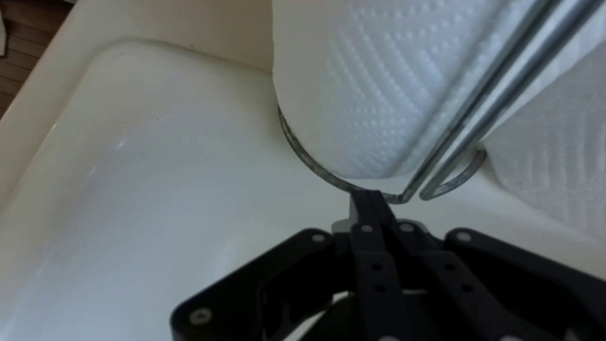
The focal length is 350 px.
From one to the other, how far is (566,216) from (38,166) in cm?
29.1

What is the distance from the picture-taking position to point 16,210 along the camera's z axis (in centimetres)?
19.6

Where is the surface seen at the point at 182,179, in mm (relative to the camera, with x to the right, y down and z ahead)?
(-73, 5, 208)

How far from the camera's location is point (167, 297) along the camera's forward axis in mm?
188

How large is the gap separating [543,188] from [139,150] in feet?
0.73

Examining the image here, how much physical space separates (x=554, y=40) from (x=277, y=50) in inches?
4.17

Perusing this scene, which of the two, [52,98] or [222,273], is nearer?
[222,273]

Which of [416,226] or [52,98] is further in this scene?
[52,98]

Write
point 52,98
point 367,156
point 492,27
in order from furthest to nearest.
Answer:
point 52,98 > point 367,156 > point 492,27

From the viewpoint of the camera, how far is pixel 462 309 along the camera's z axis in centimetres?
8.0

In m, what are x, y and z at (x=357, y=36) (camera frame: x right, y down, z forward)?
(0.017, -0.043, 0.109)

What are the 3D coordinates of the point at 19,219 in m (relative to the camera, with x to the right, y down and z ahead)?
(-0.160, 0.027, 0.195)

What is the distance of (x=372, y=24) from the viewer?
0.10 meters

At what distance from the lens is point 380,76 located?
117 mm

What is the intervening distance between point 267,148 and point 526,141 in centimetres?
13.5

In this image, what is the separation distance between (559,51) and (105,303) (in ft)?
0.75

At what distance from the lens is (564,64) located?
0.13 metres

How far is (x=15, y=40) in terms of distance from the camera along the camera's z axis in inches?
49.22

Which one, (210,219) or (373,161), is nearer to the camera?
(373,161)

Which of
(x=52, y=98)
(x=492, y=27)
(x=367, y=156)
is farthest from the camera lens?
(x=52, y=98)

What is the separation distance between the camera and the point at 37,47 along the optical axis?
4.066 feet

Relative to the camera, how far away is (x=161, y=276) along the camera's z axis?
192 mm

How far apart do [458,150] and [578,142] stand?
0.05 meters
